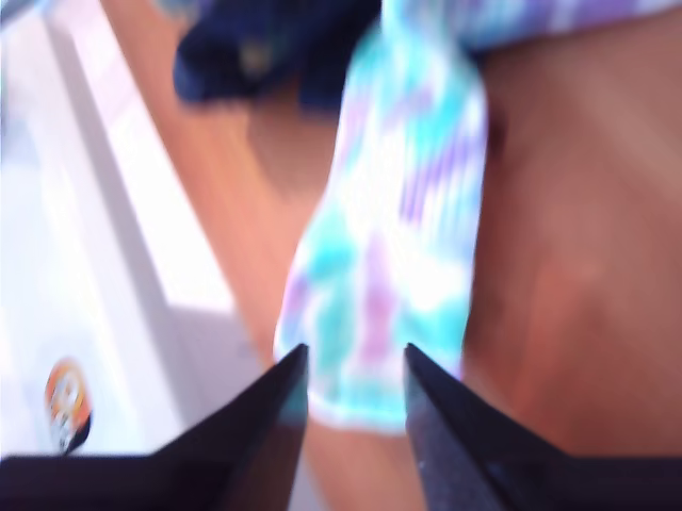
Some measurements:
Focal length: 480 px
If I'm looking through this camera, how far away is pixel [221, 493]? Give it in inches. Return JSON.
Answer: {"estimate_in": 2.7}
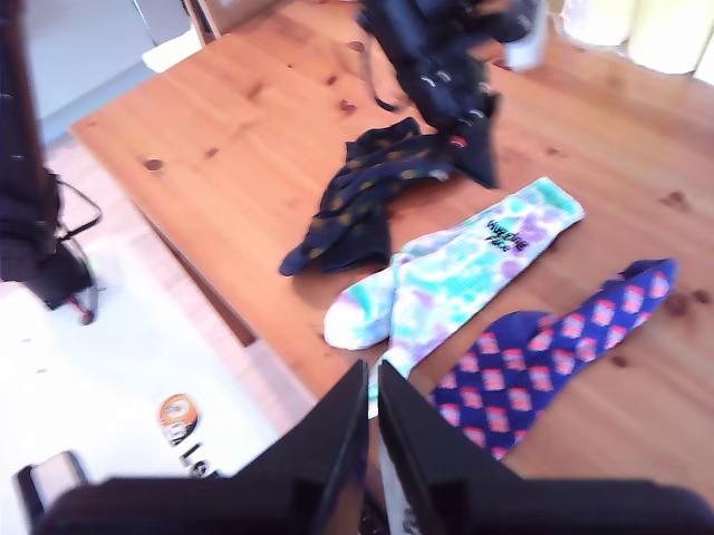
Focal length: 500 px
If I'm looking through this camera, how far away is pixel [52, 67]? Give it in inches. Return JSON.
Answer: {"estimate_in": 86.4}
